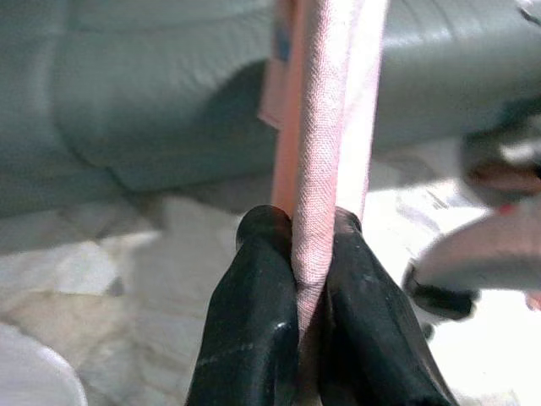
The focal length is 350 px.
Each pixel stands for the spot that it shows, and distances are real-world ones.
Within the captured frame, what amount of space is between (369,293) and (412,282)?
0.496m

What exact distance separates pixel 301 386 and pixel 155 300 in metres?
0.846

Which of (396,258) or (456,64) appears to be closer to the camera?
(456,64)

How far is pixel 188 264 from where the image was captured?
865 mm

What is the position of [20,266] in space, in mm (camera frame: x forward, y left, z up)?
(877, 652, -164)

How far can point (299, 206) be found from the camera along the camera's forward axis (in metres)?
0.064

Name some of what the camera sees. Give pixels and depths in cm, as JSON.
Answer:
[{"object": "pink cloth", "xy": [325, 144], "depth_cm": 6.1}]

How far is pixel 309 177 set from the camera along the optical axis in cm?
6.2

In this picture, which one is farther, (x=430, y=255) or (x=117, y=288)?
(x=117, y=288)

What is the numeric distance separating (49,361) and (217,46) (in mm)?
760

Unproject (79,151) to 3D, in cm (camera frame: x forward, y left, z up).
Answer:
(64.1, 36.4, 9.6)

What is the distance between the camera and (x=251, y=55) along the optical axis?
1.956 ft

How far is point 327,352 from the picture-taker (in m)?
0.061

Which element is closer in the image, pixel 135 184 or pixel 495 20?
pixel 495 20

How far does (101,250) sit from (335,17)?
37.63 inches

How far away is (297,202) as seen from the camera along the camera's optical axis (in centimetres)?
6.4

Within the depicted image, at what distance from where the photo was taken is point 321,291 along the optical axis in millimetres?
65

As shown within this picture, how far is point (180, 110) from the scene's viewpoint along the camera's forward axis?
0.607 m
